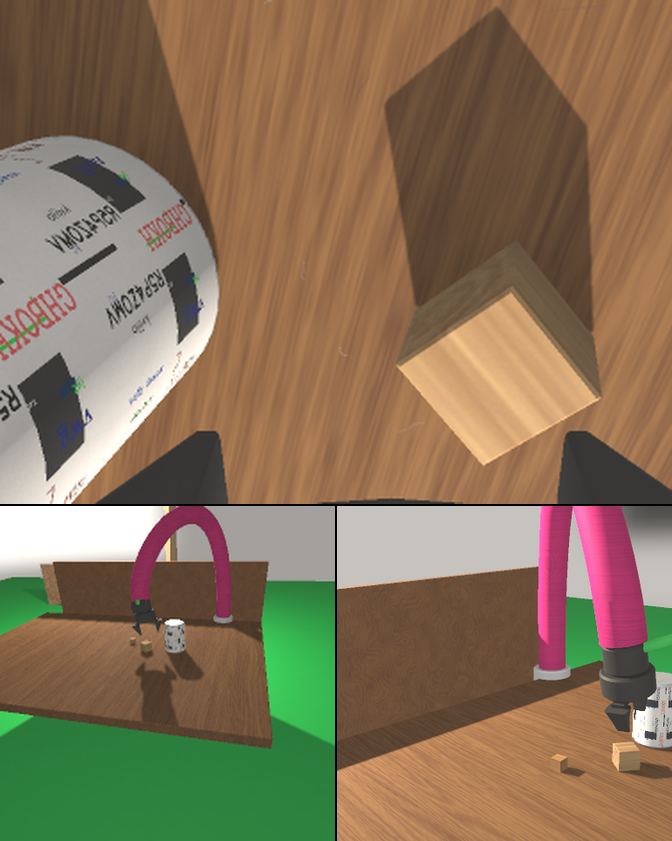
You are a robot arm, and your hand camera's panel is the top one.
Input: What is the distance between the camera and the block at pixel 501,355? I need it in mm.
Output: 164mm
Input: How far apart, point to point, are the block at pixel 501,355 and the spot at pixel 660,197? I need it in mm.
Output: 53mm
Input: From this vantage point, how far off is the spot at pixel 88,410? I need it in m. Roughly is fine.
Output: 0.15m
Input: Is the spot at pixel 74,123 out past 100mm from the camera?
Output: yes
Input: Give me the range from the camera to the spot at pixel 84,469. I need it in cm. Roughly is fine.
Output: 15cm
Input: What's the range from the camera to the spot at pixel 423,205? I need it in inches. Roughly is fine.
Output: 8in
